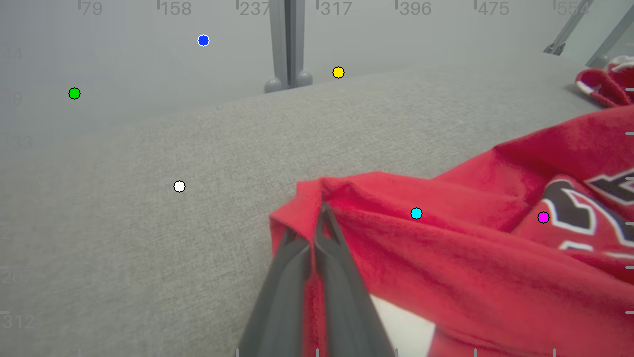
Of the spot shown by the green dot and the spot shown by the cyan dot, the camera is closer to the spot shown by the cyan dot.
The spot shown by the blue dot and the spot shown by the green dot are 230 mm apart.
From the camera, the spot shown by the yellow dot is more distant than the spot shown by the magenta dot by 463 mm.
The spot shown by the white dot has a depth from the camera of 158 mm.
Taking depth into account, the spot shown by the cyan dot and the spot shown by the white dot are 144 mm apart.
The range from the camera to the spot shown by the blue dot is 408 mm.
